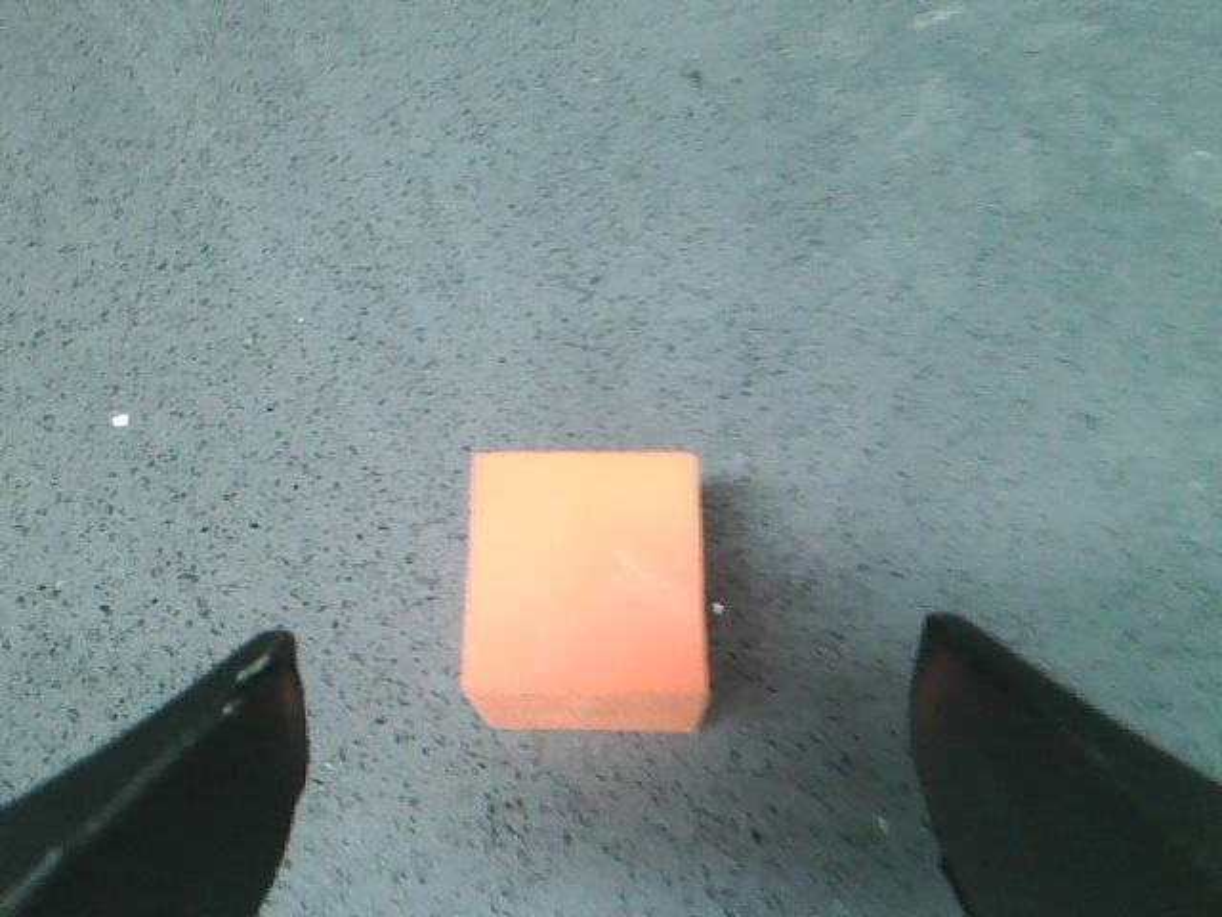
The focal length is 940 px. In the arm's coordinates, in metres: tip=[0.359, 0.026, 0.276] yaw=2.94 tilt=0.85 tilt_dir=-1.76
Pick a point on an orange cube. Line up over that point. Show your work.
Orange cube: pixel (583, 629)
Going straight down, the gripper lands at: (636, 833)
Gap right in the picture ≈ -0.011 m
Gap up in the picture ≈ 0.040 m
Picture right, in the arm's axes = (cos(yaw), sin(yaw)) = (cos(2.94), sin(2.94)) = (-0.980, 0.200)
Picture up, in the arm's axes = (-sin(yaw), cos(yaw)) = (-0.200, -0.980)
Move = gap right × picture right + gap up × picture up = -0.011 × (-0.980, 0.200) + 0.040 × (-0.200, -0.980) = (0.003, -0.041) m
New position = tip + move = (0.359, 0.026) + (0.003, -0.041) = (0.362, -0.015) m
Length of the move = √(0.003² + (-0.041)²) = 0.041 m
Lined up before the move (within 0.02 m)? 0.041 ≥ 0.02, so no
